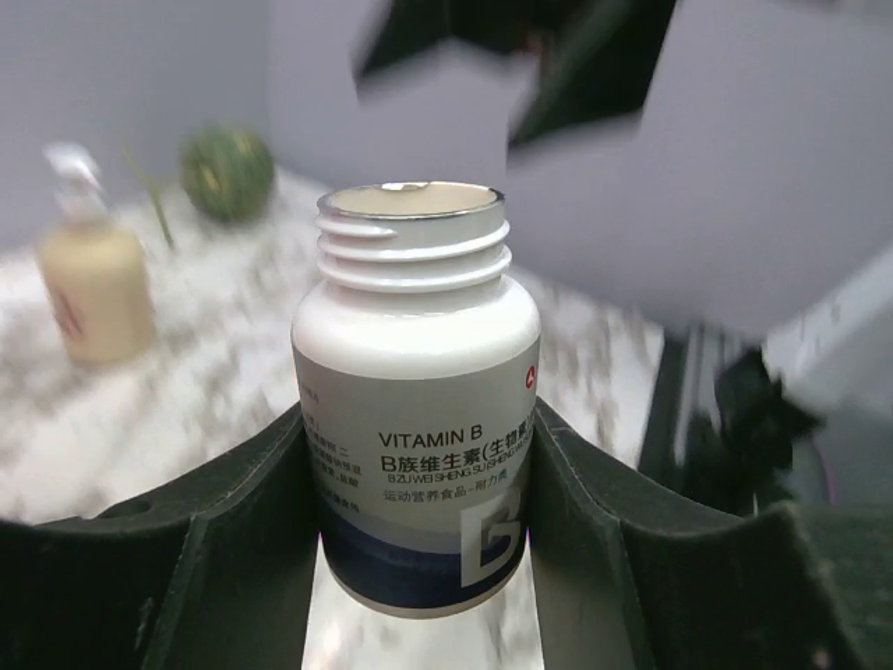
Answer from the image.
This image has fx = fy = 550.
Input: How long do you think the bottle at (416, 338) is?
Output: 3.5 in
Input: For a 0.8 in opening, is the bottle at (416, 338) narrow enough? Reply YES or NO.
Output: NO
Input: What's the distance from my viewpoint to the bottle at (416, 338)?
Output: 3.6 in
